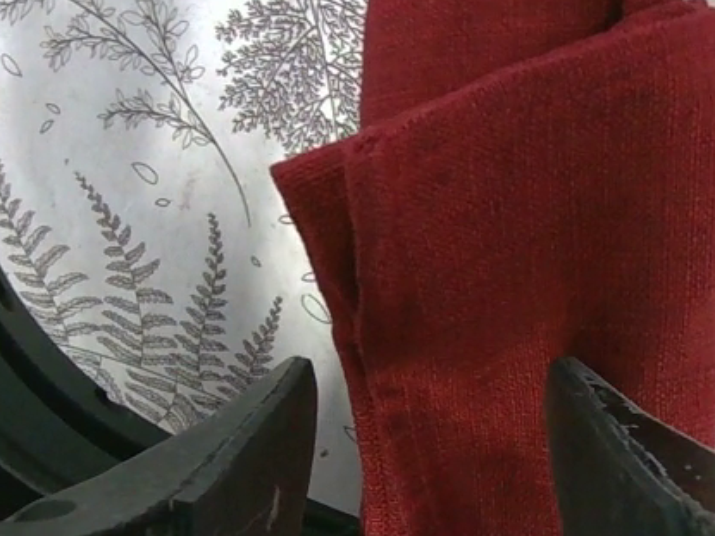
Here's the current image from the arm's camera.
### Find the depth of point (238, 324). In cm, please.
20.0

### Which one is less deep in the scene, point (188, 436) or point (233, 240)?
point (188, 436)

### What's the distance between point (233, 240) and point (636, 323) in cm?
10.4

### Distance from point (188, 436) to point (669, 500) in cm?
6.2

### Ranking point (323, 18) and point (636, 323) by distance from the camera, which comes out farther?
point (323, 18)

